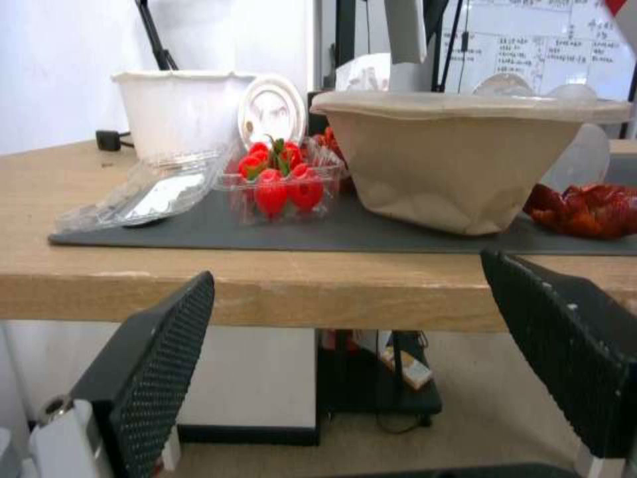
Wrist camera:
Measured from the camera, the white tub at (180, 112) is 39.9 centimetres away.
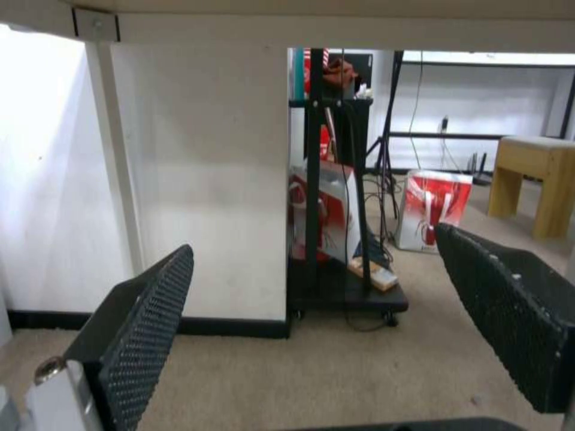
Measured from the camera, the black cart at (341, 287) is 105.1 centimetres away.
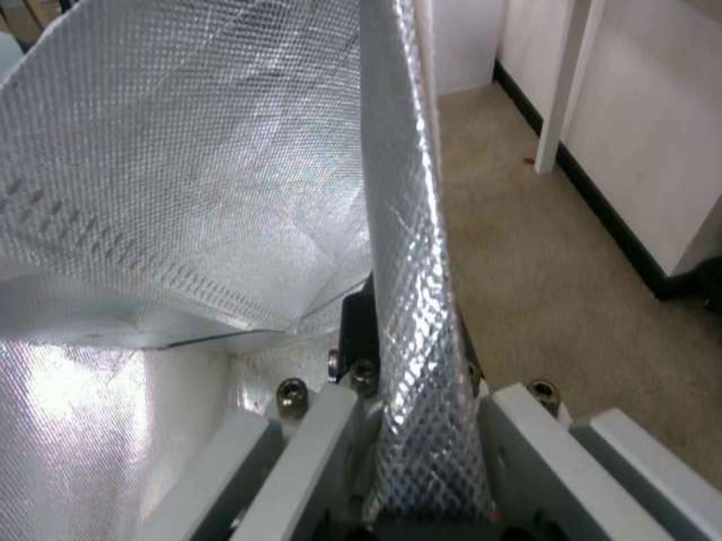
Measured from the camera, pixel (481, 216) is 107.6 centimetres away.
